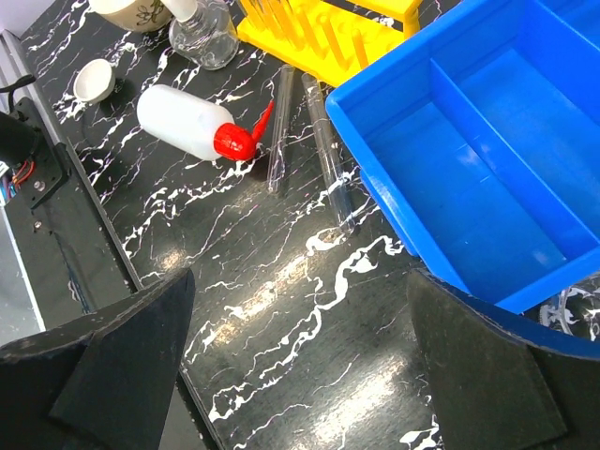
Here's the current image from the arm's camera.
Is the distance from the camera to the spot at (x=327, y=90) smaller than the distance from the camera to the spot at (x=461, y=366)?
Nope
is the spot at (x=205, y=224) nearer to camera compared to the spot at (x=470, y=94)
Nope
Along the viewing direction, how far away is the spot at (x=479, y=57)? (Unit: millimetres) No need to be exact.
314mm
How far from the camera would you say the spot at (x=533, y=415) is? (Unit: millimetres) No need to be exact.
67mm
